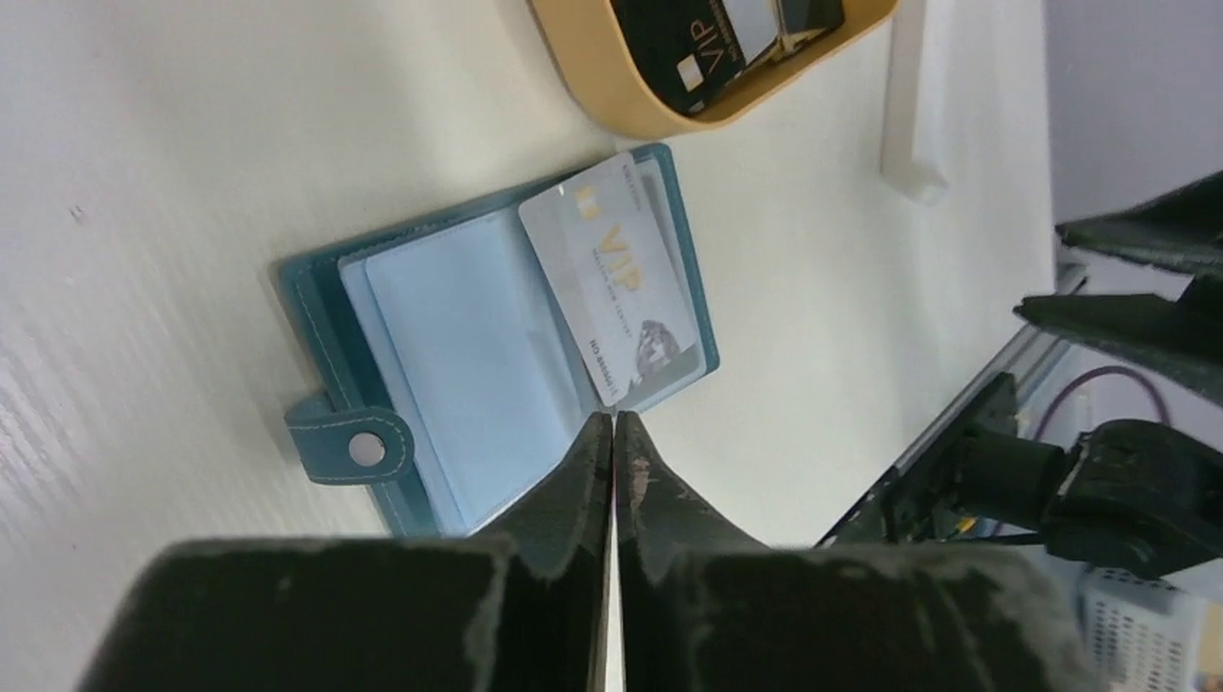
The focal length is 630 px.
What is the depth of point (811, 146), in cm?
32.6
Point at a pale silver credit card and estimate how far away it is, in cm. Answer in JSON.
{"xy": [613, 274], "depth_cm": 24.2}
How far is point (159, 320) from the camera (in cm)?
16.3
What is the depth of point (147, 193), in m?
0.16
